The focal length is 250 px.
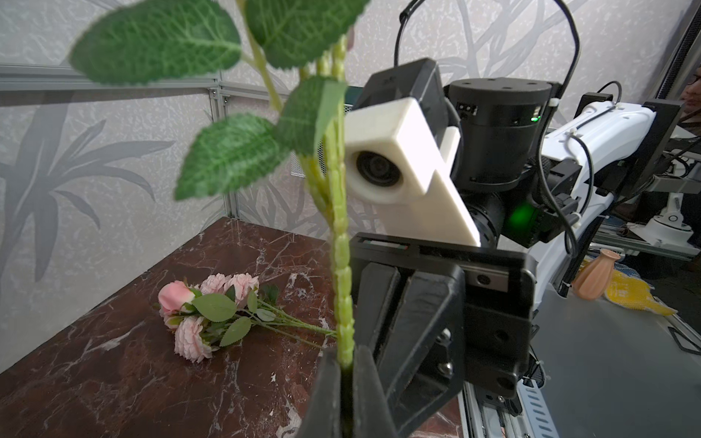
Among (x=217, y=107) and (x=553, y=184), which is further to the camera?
(x=217, y=107)

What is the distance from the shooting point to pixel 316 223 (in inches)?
33.50

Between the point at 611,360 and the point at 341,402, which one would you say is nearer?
the point at 341,402

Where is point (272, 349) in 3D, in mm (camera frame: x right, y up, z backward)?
(-146, -228, -464)

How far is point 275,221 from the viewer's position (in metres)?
0.883

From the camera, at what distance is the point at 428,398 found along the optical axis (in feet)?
0.393

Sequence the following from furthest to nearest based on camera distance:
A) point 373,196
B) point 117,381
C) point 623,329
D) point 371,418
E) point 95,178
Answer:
point 623,329 → point 95,178 → point 117,381 → point 373,196 → point 371,418

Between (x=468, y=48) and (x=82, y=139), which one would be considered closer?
(x=82, y=139)

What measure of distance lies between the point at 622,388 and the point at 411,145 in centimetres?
70.8

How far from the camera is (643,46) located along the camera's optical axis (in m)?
0.510

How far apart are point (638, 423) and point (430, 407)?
0.596 m

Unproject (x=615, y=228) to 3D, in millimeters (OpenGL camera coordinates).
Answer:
(1125, -36, -1064)

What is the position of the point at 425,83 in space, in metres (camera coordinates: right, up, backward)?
(0.026, 0.044, -0.086)

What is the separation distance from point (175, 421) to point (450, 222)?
0.466 meters

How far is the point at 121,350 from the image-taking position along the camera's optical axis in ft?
1.405

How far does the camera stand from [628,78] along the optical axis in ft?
1.751

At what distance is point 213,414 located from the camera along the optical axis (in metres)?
0.368

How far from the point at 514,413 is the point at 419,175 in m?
0.504

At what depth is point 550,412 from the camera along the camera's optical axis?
0.421m

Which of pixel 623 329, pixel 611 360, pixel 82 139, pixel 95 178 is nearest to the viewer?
pixel 82 139

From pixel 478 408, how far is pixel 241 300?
453mm

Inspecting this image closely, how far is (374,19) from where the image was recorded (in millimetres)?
577

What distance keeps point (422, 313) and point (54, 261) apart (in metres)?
0.654
